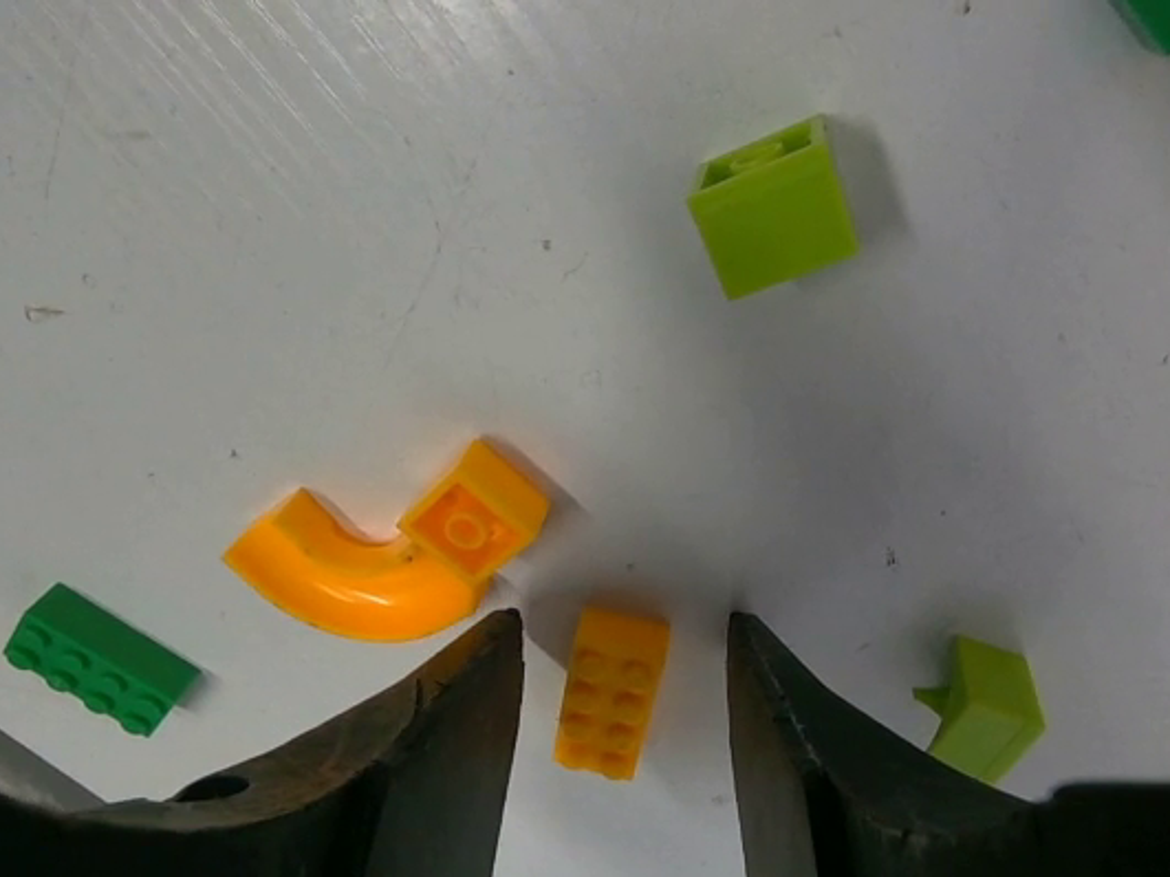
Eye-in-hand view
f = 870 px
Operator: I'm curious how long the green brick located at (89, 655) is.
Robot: 31 millimetres
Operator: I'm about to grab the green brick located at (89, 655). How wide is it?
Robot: 17 millimetres
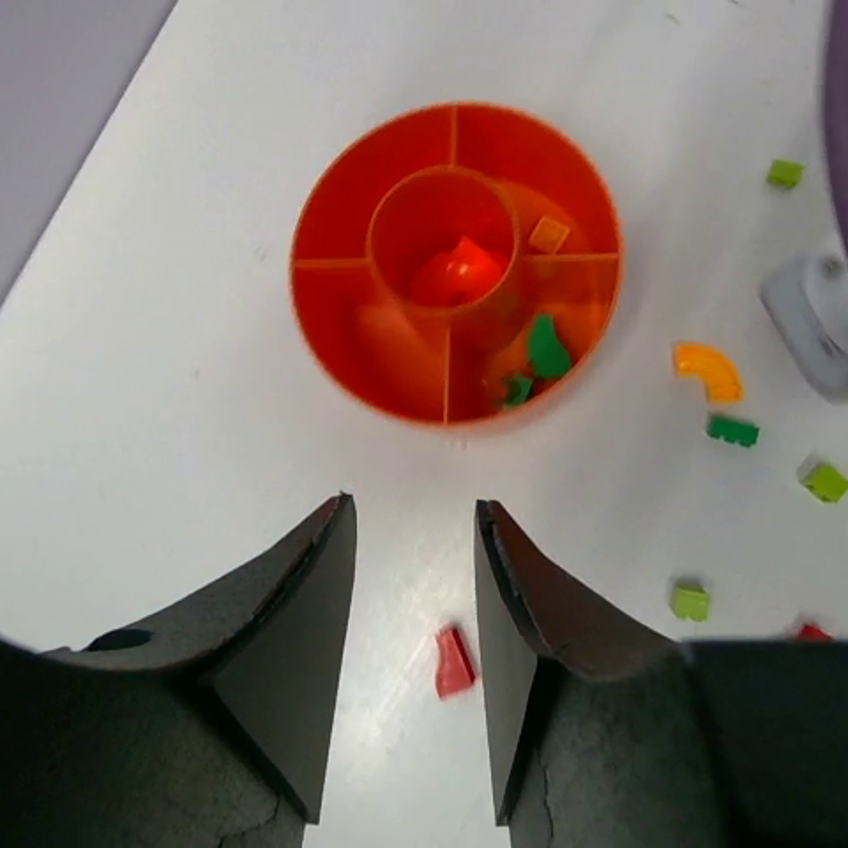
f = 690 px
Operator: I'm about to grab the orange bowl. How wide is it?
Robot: 149 millimetres
